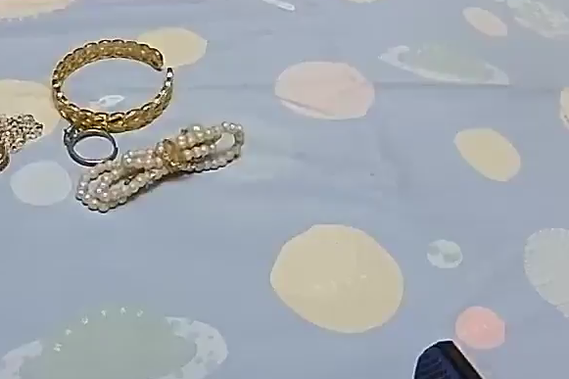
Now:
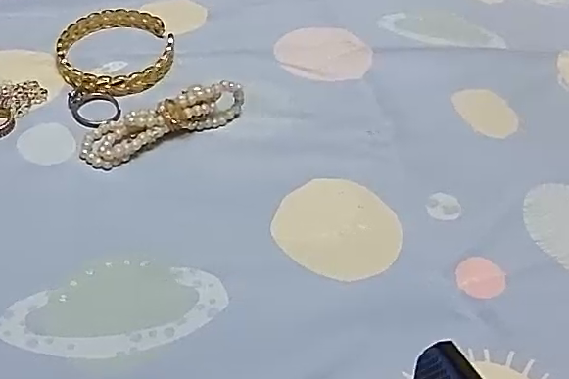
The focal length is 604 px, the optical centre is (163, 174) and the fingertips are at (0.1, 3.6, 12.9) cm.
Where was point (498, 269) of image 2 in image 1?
[498, 319]
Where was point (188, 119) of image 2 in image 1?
[187, 161]
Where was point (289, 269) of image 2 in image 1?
[288, 321]
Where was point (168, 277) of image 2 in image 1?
[165, 328]
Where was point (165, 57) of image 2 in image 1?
[163, 92]
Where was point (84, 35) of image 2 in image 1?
[80, 66]
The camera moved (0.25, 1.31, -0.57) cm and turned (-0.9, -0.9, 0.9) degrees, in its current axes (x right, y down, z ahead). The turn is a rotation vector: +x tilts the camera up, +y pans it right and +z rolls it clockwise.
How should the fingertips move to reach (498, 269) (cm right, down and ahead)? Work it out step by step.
In image 1: (498, 319)
Lens distortion: too large to triangulate
Depth ≈ 19.5 cm
Right of the camera ≈ 12.3 cm
Down from the camera ≈ 3.5 cm
From the fingertips = (right, down, depth) - fingertips = (12.3, 3.5, 19.5) - (0.1, 3.6, 12.9) = (12.2, -0.1, 6.6) cm
If I closed now, would that point be between the fingertips? no
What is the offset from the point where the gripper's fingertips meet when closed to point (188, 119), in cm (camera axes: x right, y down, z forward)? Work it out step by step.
In image 1: (187, 161)
Lens distortion: small
Corrected for the turn = (187, 161) rotated by (0.9, 0.9, -0.9) degrees = (196, 151)
Disparity in y = 151 - 119 = 32 px
Pixels from centre = 151 - 174 = -23 px
Depth = (focal length · move down - pixels from centre · move ahead) / disparity = (604 · 1.31 - (-23) · (-0.57)) / 32 = (791.24 - 13.11) / 32 = 778.13 / 32 = 24.3 cm
Right of the camera = (x - centre x) · depth / focal length = (188 - 163) · 24.3 / 604 = 1.0 cm
Down from the camera = (y - centre y) · depth / focal length = (119 - 174) · 24.3 / 604 = -2.2 cm
From the fingertips = (right, down, depth) - fingertips = (1.0, -2.2, 24.3) - (0.1, 3.6, 12.9) = (0.9, -5.8, 11.4) cm
If I closed now, would that point be between the fingertips? no
